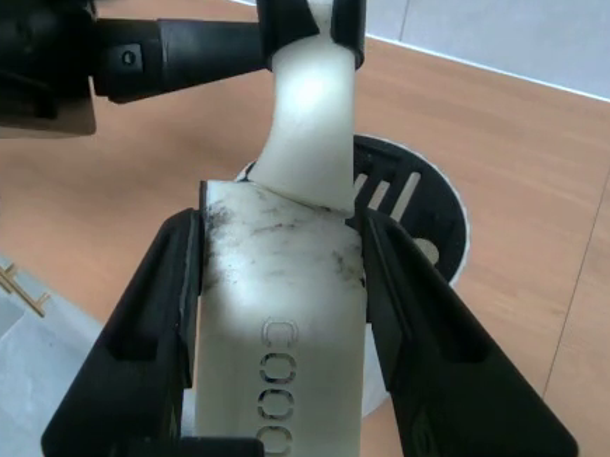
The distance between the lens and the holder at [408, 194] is 0.298 meters.
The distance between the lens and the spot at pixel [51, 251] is 0.514 meters.
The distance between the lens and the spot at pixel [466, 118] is 0.652 meters.
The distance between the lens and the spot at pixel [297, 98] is 0.128 meters.
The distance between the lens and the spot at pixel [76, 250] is 0.515 meters.
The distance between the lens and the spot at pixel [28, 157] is 0.617 meters.
